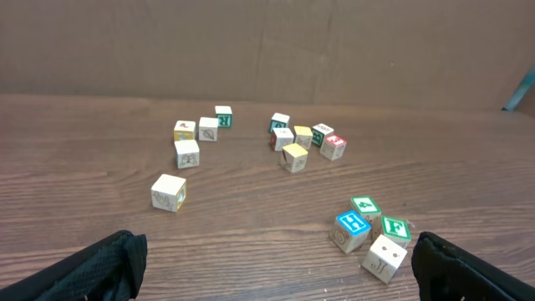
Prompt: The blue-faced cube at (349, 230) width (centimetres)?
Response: 4.1

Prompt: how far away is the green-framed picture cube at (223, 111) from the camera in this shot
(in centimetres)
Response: 49.6

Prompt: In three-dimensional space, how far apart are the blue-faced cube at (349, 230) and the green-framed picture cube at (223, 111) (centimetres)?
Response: 30.7

